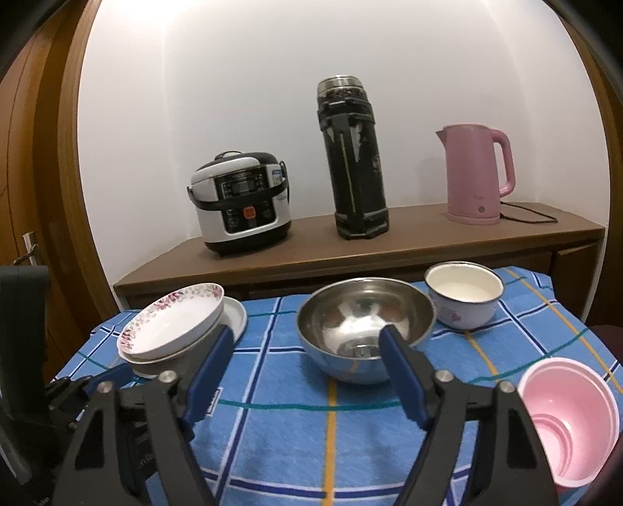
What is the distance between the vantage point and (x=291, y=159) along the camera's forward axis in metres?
0.70

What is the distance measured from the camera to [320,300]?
25.3 cm

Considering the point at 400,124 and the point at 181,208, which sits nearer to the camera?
the point at 400,124

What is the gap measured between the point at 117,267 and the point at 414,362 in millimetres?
664

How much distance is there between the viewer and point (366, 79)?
0.57m

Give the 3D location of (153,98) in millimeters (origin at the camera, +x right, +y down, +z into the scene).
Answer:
(-539, -604, 567)

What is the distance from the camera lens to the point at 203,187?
16.81 inches

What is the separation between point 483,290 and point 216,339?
311 millimetres

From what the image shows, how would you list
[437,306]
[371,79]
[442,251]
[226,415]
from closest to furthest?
[226,415]
[437,306]
[442,251]
[371,79]

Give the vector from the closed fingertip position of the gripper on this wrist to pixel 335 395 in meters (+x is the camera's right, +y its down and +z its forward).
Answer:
(0.026, 0.079, 0.059)

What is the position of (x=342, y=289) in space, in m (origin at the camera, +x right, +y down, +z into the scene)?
(0.043, 0.026, 0.261)

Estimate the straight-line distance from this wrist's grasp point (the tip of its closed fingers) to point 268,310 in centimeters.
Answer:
22.6

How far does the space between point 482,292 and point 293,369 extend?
256mm

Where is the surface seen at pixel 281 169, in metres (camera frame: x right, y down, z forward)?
(-0.051, -0.215, 0.501)

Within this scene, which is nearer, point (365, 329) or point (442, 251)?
point (365, 329)

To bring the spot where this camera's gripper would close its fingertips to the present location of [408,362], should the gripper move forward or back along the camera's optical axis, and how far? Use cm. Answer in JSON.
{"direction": "back", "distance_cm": 4.7}

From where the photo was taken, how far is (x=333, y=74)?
57.9 centimetres

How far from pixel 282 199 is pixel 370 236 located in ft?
0.65

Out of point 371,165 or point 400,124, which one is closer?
point 371,165

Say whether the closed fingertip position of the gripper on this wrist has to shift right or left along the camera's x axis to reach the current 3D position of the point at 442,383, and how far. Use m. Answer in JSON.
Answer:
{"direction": "right", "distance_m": 0.049}

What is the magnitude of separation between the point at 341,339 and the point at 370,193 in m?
0.30

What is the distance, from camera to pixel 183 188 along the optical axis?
0.77 metres

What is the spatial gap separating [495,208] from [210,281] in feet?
2.06

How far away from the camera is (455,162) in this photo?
0.42 m

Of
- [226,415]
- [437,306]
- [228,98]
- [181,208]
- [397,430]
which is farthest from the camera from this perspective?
[181,208]

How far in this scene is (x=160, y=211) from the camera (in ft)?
2.21

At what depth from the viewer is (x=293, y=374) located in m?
0.22
